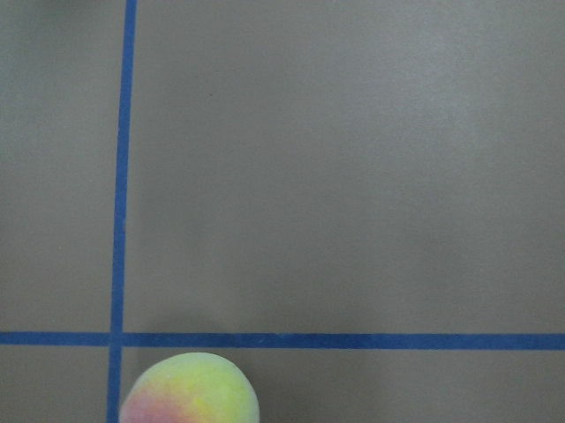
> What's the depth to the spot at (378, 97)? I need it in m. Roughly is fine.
Approx. 0.30 meters.
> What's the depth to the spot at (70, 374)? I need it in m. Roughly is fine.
Approx. 0.30 meters.
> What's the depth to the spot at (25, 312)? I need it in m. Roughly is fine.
Approx. 0.32 meters.
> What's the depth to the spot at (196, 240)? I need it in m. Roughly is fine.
Approx. 0.30 meters.
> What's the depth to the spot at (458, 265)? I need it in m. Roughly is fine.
Approx. 0.27 meters.
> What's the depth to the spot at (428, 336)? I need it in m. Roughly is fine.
Approx. 0.27 meters.
